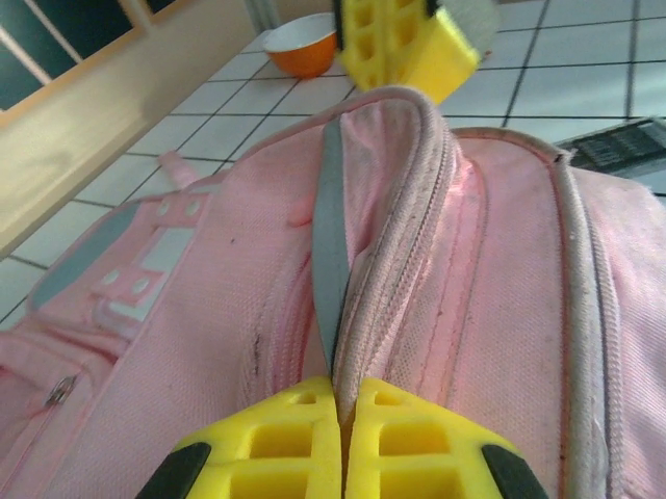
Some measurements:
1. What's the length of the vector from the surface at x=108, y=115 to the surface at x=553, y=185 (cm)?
Best guess: 64.2 cm.
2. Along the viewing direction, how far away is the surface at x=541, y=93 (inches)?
Estimated at 16.5 in.
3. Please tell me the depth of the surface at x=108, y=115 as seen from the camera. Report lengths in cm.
Close to 60.1 cm.
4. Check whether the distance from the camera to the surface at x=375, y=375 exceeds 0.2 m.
No.
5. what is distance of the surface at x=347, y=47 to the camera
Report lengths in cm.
Depth: 17.3 cm.
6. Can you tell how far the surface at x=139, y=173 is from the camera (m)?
It's 0.537 m away.
